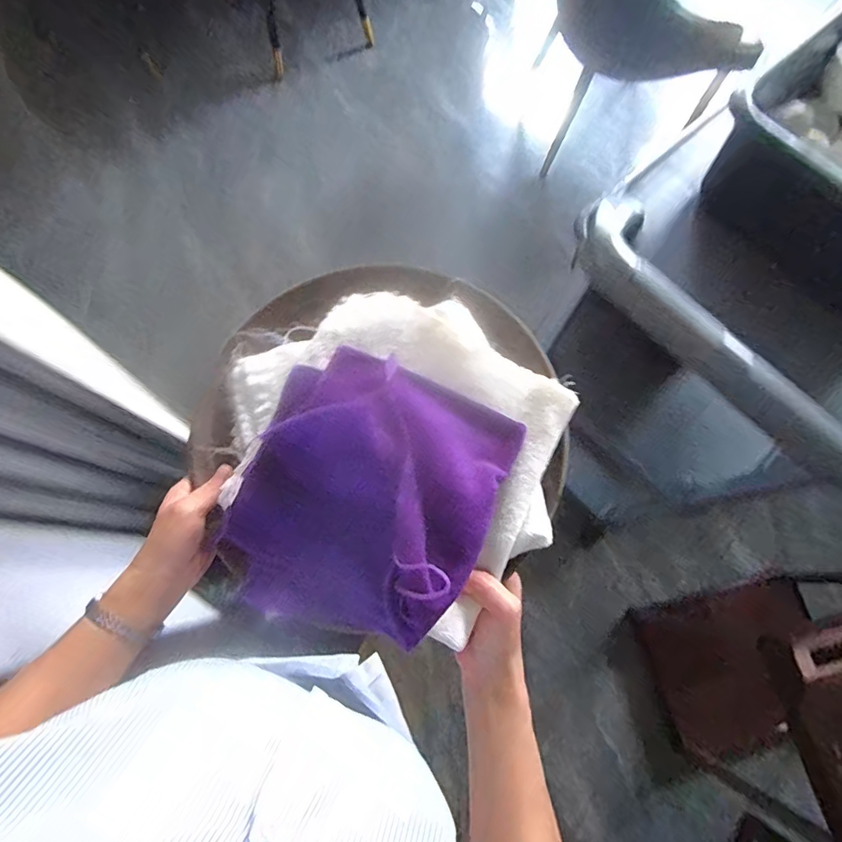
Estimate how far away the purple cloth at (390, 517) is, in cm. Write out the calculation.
Opposite edges: (416, 373), (302, 623)
True size ≈ 22.5 cm
Apparent size = √((416 − 302)² + (623 − 373)²) = 275 px
Focal length ≈ 490 px
Distance = focal length × true size ÷ apparent size = 490 × 22.5 ÷ 275 = 40.1 cm
